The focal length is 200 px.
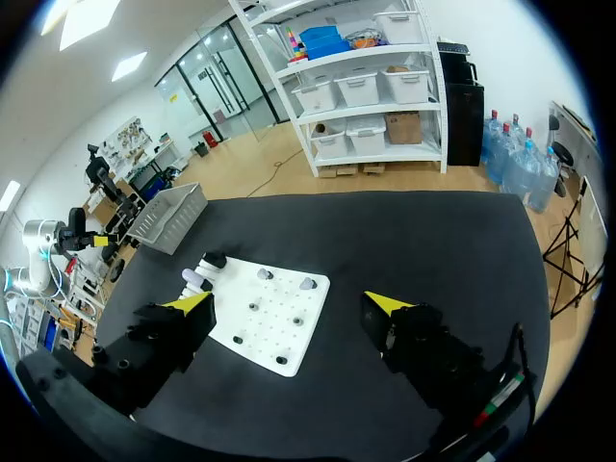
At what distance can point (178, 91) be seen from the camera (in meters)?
3.281

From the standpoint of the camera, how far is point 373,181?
1.530m

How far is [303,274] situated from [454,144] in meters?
1.645

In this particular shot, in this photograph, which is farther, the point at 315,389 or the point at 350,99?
the point at 350,99

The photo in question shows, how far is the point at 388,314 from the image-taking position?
7.3cm

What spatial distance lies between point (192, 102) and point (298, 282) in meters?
4.777

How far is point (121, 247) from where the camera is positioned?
9.092ft

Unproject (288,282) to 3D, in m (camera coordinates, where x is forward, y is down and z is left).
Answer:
(0.315, 0.092, 0.011)

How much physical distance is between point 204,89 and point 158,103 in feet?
4.434

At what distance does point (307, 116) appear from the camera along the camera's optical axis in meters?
1.388

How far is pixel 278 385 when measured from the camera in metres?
0.212

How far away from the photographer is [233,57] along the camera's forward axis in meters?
2.520

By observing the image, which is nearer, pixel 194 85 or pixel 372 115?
pixel 372 115

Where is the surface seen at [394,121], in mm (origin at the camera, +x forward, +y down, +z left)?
(1299, -796, -765)

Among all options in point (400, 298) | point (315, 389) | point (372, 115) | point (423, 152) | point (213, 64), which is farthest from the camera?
point (213, 64)

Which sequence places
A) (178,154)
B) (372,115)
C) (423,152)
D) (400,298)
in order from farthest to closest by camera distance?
(178,154) → (372,115) → (423,152) → (400,298)

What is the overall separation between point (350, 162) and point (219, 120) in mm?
3501

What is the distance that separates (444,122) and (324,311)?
1478mm

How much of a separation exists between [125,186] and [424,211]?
372.4cm

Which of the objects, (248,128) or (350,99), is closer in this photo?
(350,99)

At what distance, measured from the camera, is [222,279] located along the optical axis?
1.211 ft

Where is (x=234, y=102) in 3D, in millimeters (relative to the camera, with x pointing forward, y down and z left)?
(3388, -2419, 1206)

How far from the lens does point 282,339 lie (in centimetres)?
25.2
